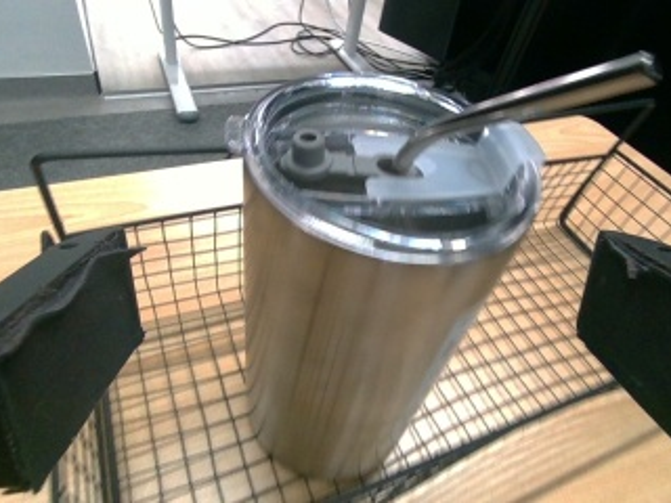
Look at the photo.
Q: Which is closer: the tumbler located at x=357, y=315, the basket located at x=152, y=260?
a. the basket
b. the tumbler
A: b
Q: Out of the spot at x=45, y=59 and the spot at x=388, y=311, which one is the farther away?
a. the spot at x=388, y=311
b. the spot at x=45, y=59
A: b
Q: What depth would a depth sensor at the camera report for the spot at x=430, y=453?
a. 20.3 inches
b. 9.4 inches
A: b
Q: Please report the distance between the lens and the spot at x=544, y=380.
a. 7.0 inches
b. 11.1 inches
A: b
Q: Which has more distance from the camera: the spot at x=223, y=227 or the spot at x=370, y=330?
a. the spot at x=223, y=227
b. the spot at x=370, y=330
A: a
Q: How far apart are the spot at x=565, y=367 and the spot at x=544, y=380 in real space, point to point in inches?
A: 0.8 inches
